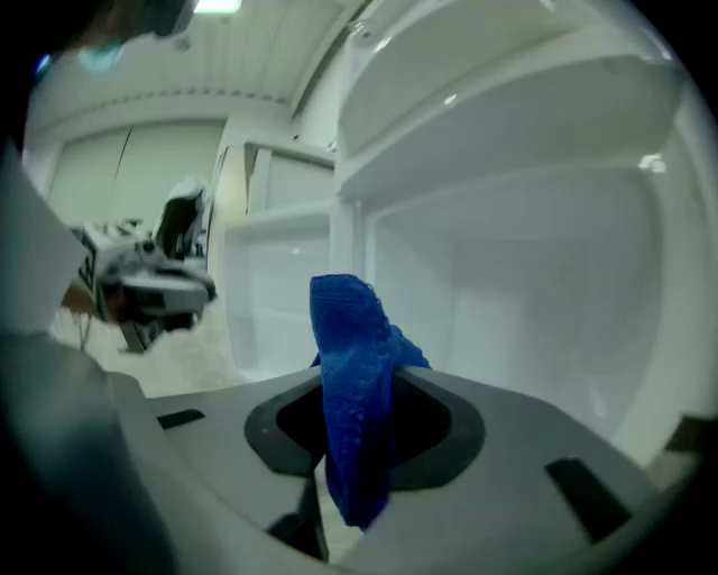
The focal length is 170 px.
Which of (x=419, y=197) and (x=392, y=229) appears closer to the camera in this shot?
(x=419, y=197)

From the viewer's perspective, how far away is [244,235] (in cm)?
29.1

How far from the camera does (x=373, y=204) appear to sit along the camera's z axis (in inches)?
7.19

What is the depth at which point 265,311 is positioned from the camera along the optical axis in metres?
0.31

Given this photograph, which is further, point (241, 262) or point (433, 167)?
point (241, 262)

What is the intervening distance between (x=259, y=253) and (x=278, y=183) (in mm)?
440

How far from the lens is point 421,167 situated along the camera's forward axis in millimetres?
124

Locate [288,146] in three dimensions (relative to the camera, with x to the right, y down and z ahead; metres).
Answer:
(-0.290, -0.555, 0.547)

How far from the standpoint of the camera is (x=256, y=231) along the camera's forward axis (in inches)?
11.23

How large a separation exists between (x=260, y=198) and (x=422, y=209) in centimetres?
60.7

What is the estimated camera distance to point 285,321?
0.984 ft

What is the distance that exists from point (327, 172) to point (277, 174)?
230 millimetres

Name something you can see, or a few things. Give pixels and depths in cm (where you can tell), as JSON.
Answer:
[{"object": "bare white inner wall", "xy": [526, 292]}, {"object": "blue cloth", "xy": [355, 386], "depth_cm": 7.4}]

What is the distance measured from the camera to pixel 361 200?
0.19 meters

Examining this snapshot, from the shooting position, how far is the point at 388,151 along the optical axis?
11.9 cm

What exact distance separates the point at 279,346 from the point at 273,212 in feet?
0.82

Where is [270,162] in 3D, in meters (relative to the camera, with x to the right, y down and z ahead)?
(-0.352, -0.478, 0.538)

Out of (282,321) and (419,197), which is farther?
(282,321)
